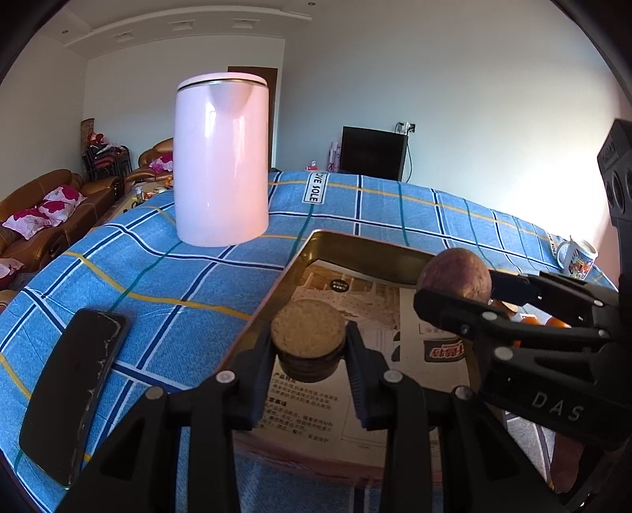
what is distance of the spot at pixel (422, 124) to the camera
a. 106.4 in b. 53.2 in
b. 53.2 in
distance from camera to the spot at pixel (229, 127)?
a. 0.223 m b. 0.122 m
a. 0.223 m
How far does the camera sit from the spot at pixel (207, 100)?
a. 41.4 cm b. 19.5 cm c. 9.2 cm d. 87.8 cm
b. 19.5 cm
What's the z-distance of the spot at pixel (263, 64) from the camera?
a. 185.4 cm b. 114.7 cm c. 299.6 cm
c. 299.6 cm
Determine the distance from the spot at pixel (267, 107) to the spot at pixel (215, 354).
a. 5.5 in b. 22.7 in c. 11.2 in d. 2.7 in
c. 11.2 in
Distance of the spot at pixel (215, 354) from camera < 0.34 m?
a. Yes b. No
a. Yes
